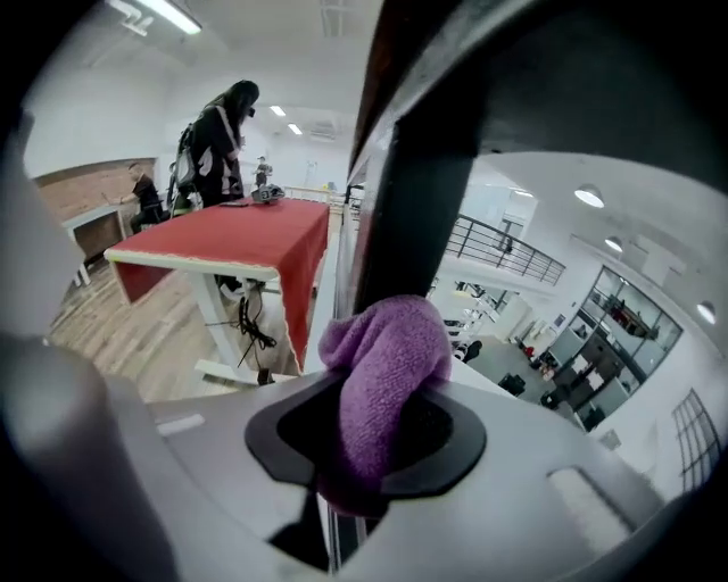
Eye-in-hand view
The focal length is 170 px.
The distance between the lens and point (296, 172) is 6.5m.
Measured from the camera, point (509, 268) is 3.8m away.
From where the picture was taken, point (515, 312) is about 5.6m away.
In the real scene, point (504, 391) and point (331, 132) are separated by 8.4m, point to point.
